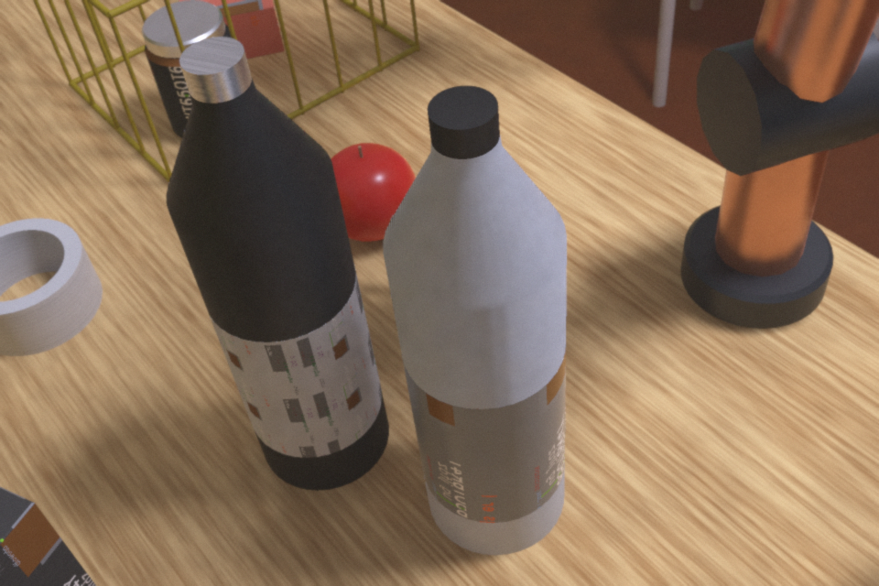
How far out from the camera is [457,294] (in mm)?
451

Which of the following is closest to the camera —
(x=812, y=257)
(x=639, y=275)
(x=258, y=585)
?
(x=258, y=585)

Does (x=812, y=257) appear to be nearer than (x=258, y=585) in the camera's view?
No

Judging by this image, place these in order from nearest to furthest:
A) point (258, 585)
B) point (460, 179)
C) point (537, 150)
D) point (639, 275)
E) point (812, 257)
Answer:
point (460, 179)
point (258, 585)
point (812, 257)
point (639, 275)
point (537, 150)

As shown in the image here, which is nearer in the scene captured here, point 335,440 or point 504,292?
point 504,292

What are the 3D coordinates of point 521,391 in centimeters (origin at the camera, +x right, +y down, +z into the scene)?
(4.1, 4.9, 50.5)

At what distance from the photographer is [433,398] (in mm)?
518

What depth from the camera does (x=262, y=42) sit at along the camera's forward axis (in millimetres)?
1000

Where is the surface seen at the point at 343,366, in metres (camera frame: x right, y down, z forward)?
(-0.056, 0.043, 0.590)

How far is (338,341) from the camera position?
57.3 centimetres

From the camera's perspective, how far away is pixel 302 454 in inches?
24.98

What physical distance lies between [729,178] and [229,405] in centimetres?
38.2

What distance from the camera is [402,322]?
49.3 centimetres

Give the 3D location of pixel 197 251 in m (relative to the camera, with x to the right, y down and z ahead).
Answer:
(-0.123, -0.021, 0.511)

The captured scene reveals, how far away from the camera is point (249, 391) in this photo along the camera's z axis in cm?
59.9

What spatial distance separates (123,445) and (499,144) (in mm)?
405

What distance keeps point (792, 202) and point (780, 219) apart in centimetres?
1.5

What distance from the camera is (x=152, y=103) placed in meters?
0.975

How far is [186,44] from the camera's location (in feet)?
2.773

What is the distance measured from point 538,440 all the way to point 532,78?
49.2 cm

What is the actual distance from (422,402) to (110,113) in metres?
0.542

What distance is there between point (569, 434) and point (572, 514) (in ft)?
0.198

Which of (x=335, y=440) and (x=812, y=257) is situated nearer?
(x=335, y=440)
